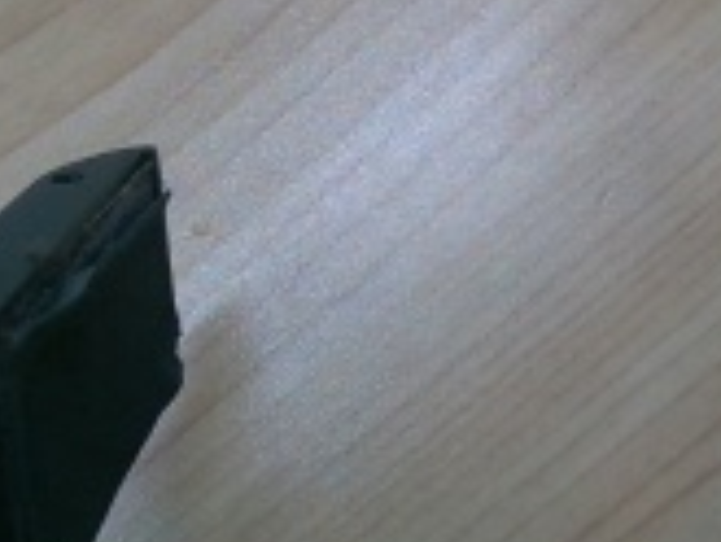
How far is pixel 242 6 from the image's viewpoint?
5.51 inches

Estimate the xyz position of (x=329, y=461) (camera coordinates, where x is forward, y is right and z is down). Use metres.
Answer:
(0.123, -0.003, 0.024)

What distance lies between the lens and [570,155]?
134 millimetres

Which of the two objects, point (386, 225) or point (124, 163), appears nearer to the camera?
point (124, 163)

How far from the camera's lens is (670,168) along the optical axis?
13.4cm

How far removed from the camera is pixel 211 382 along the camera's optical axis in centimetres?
12.6

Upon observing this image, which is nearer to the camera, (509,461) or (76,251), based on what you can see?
(76,251)

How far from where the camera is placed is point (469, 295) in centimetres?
12.9

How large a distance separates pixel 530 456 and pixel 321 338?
31mm

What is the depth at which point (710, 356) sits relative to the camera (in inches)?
5.00

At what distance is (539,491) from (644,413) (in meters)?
0.018

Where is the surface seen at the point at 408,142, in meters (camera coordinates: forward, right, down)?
(0.135, 0.007, -0.018)

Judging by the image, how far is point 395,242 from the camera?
13.1 centimetres

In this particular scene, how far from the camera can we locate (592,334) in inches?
5.02

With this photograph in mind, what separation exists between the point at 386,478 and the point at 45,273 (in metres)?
0.058

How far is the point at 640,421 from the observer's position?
125mm

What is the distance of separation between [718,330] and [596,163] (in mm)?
29

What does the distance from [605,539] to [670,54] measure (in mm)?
71

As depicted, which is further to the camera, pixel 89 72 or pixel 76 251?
pixel 89 72

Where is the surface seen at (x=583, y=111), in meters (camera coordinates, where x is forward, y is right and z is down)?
(0.136, 0.033, -0.023)
